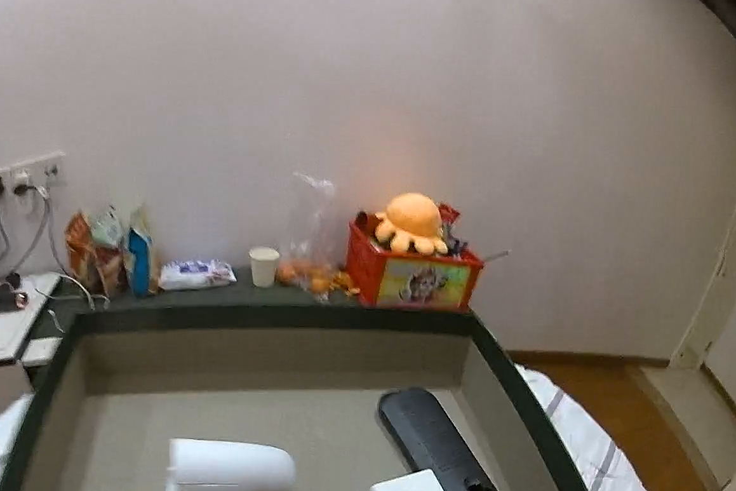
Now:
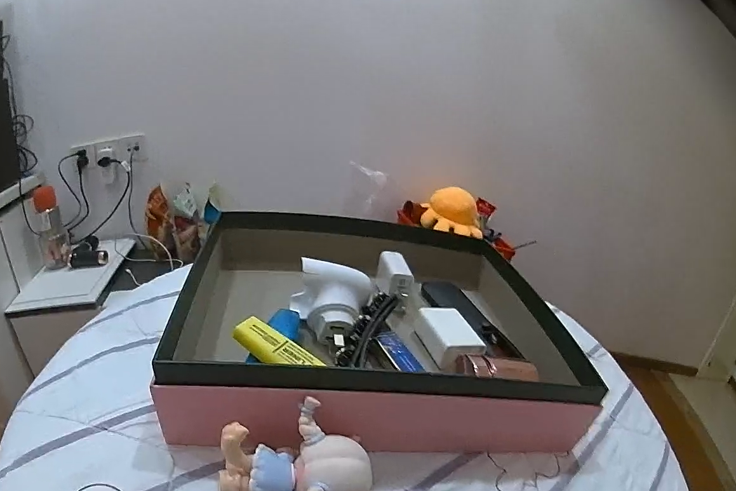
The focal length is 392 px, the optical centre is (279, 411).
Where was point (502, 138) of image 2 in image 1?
[467, 136]
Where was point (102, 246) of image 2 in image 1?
[23, 285]
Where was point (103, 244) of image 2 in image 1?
[25, 282]
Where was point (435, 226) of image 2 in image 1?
[393, 242]
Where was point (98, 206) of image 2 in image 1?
[18, 238]
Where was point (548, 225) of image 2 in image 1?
[517, 229]
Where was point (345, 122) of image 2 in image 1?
[288, 125]
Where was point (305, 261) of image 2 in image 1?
[175, 453]
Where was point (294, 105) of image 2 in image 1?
[228, 108]
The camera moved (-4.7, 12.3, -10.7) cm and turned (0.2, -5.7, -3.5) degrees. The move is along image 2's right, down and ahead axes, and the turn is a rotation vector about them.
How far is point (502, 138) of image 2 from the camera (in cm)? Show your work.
Same point in image 1: (467, 136)
Lens distortion: too large to triangulate
Estimated depth ≈ 87.3 cm
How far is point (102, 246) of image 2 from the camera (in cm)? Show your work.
Same point in image 1: (23, 285)
Lens distortion: too large to triangulate
Estimated depth ≈ 108.4 cm
